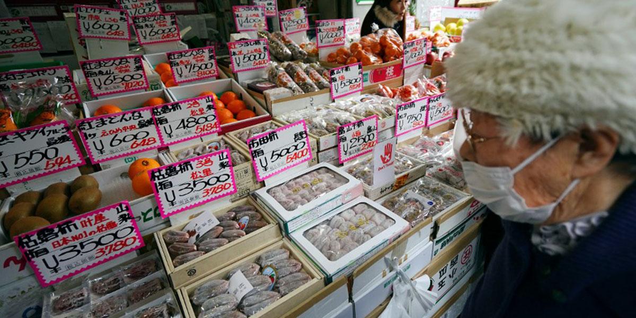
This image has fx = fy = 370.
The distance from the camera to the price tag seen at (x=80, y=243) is 597 millimeters.
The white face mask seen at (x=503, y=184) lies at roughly 402 millimeters from the camera.
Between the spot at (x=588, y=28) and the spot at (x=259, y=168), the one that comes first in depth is the spot at (x=588, y=28).
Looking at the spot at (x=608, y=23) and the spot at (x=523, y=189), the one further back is the spot at (x=523, y=189).
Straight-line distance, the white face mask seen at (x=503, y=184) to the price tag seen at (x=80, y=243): 625 millimeters.
